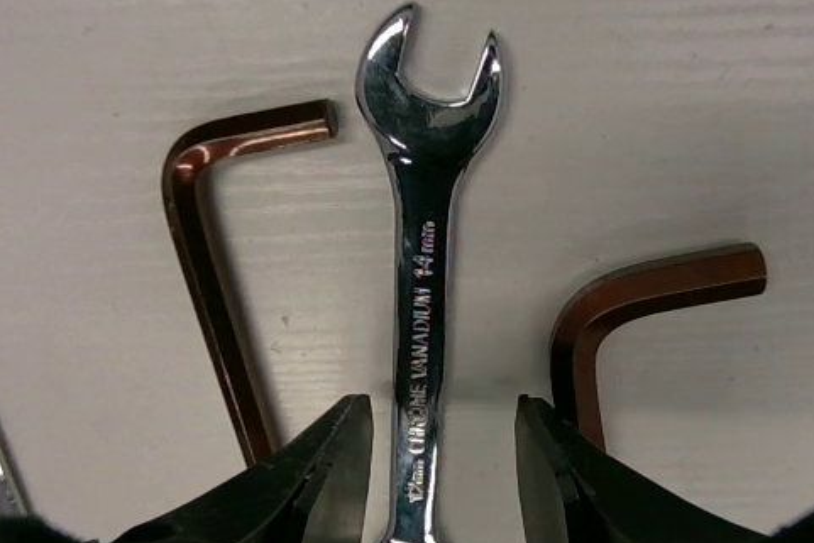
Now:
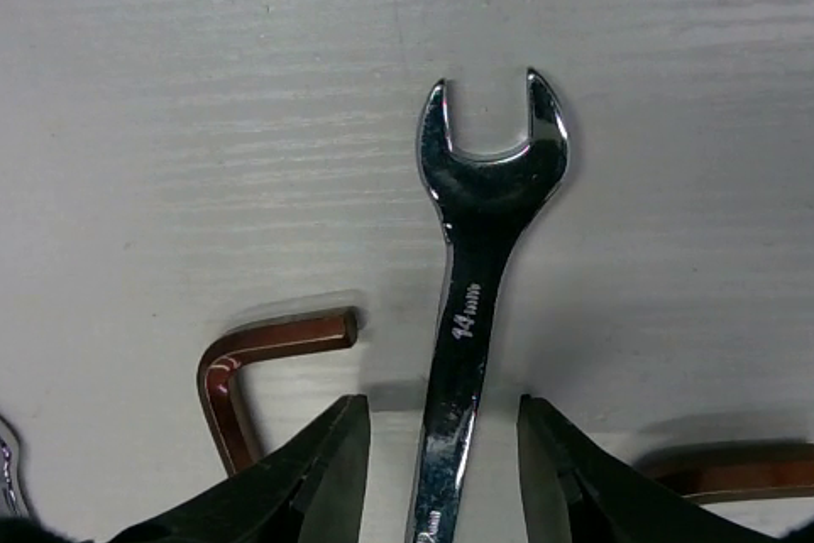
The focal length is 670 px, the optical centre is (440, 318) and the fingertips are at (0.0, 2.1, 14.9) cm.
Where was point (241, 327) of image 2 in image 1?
[210, 120]
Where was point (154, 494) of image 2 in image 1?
[112, 333]
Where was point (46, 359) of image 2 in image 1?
out of view
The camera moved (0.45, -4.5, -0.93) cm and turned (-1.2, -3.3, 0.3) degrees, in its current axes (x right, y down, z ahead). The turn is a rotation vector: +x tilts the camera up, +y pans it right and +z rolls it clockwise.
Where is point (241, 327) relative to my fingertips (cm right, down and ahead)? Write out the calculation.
In image 1: (210, 120)
Lens distortion: small
Corrected for the turn = (210, 120) rotated by (1.2, 3.3, -0.3) degrees = (250, 109)
Disparity in y = 109 - 327 = -218 px
Pixels from centre = 109 - 318 = -209 px
Depth = (focal length × move down - pixels from centre × move ahead) / disparity = (670 × (-4.5) - (-209) × (-0.93)) / (-218) = (-3015 - 194.37) / (-218) = -3209.37 / (-218) = 14.7 cm
Right of the camera = (x - centre x) × depth / focal length = (241 - 440) × 14.7 / 670 = -4.4 cm
Down from the camera = (y - centre y) × depth / focal length = (327 - 318) × 14.7 / 670 = 0.2 cm
Offset = (right, down, depth) - fingertips = (-4.4, 0.2, 14.7) - (0.0, 2.1, 14.9) = (-4.4, -1.9, -0.2) cm
Between the fingers? maybe
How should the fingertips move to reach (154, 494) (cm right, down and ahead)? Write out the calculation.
In image 1: (112, 333)
Lens distortion: small
Corrected for the turn = (112, 333) rotated by (1.2, 3.3, -0.3) degrees = (159, 320)
Disparity in y = 320 - 494 = -174 px
Pixels from centre = 320 - 318 = 2 px
Depth = (focal length × move down - pixels from centre × move ahead) / disparity = (670 × (-4.5) - 2 × (-0.93)) / (-174) = (-3015 - (-1.86)) / (-174) = -3013.14 / (-174) = 17.3 cm
Right of the camera = (x - centre x) × depth / focal length = (154 - 440) × 17.3 / 670 = -7.4 cm
Down from the camera = (y - centre y) × depth / focal length = (494 - 318) × 17.3 / 670 = 4.5 cm
Offset = (right, down, depth) - fingertips = (-7.4, 4.5, 17.3) - (0.0, 2.1, 14.9) = (-7.4, 2.4, 2.4) cm
Between the fingers? no
